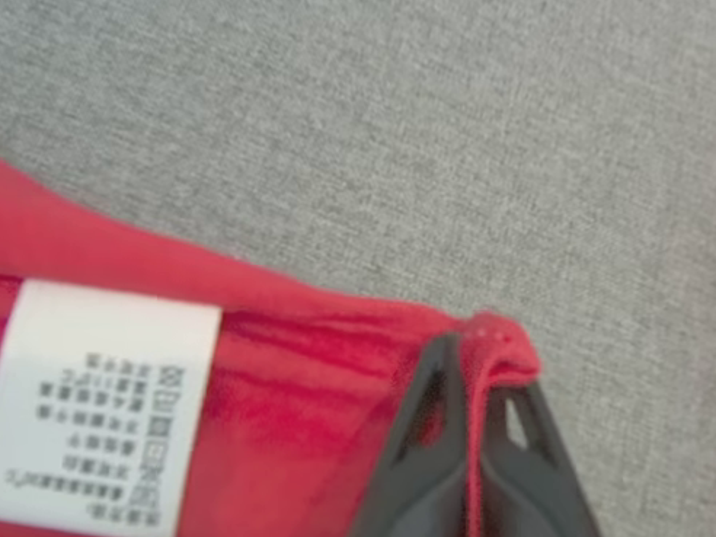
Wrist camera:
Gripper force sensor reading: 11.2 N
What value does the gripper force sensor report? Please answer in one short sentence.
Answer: The gripper force sensor reports 11.2 N.
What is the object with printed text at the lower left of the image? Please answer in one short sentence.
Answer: It is a white care label.
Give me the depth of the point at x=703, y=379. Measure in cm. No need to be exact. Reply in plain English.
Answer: Roughly 15 centimeters from the viewpoint.
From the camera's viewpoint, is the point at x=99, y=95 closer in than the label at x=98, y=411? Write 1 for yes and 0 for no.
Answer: 0
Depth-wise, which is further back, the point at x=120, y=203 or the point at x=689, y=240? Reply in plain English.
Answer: The point at x=689, y=240.
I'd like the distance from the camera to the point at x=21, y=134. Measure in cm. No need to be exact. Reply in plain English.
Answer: Close to 14 centimeters.
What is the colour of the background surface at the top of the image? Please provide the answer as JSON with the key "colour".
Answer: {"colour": "grey"}
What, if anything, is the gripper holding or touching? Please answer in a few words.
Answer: A piece of red fabric
